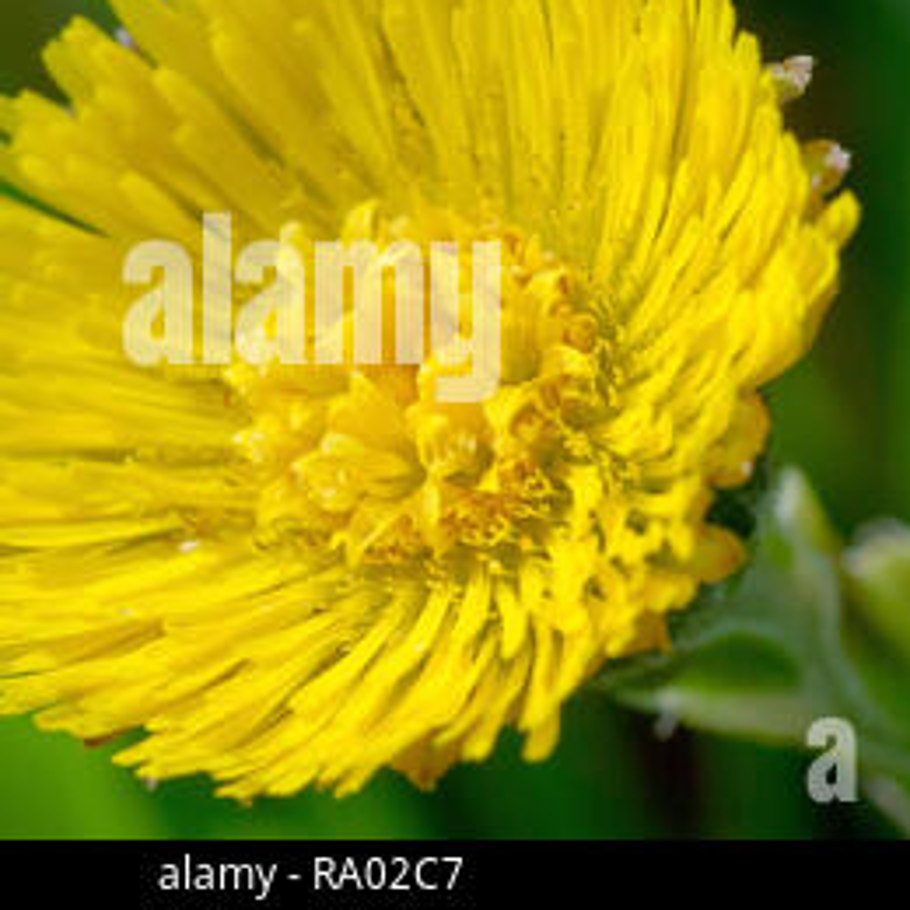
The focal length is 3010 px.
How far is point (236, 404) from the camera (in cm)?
8.3
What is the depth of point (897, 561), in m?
0.08
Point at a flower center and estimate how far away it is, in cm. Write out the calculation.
Location: (407, 421)
Edge pixels: (264, 537), (586, 285)
Apparent size = √((586 - 264)² + (537 - 285)²) = 409 px
True size ≈ 1.1 cm
Depth = focal length × true size / apparent size = 3010 × 1.1 / 409 = 8.1 cm
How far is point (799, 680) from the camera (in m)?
0.08
